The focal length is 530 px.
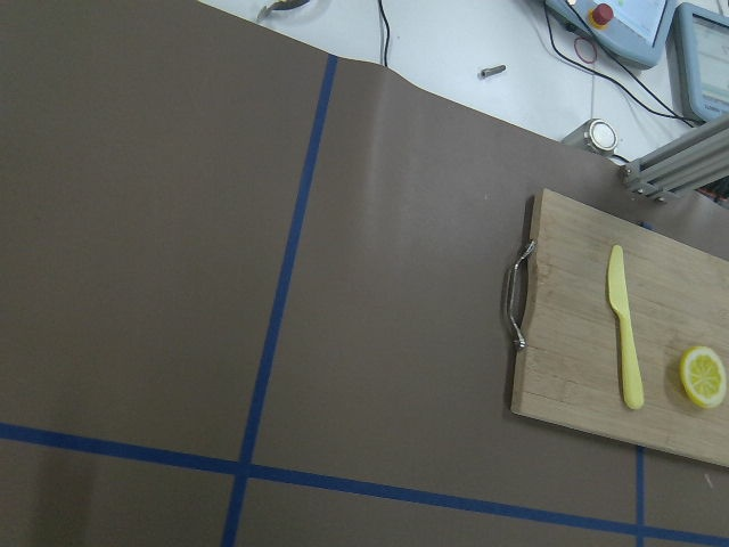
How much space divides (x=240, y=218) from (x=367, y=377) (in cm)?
18.0

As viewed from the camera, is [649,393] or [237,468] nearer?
[237,468]

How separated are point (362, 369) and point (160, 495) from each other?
187 mm

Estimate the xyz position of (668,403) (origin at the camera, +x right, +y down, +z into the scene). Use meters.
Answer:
(0.318, 0.134, 0.554)

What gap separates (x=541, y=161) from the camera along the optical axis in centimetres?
59.3

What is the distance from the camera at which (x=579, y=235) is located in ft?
1.853

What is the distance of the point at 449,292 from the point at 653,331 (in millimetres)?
238

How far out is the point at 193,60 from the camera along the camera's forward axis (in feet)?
1.590

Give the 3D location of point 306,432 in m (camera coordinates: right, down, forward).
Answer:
(-0.049, 0.130, 0.443)

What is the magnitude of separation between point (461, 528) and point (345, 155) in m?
0.358

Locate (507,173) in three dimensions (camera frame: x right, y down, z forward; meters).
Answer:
(0.154, -0.111, 0.573)

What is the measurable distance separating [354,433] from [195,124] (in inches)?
12.04

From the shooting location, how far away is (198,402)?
42.1 cm

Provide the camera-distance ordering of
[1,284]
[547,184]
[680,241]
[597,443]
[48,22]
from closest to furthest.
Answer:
1. [1,284]
2. [48,22]
3. [597,443]
4. [547,184]
5. [680,241]

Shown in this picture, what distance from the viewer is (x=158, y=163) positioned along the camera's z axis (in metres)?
0.453

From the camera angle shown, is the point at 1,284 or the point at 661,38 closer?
the point at 1,284

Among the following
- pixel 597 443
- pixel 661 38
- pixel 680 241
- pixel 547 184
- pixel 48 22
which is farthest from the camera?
pixel 661 38

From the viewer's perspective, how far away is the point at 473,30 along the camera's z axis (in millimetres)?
747

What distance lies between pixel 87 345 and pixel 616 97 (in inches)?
30.99

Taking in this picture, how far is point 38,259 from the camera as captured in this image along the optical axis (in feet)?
1.332

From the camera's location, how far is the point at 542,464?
508 mm

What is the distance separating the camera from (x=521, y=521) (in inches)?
19.20
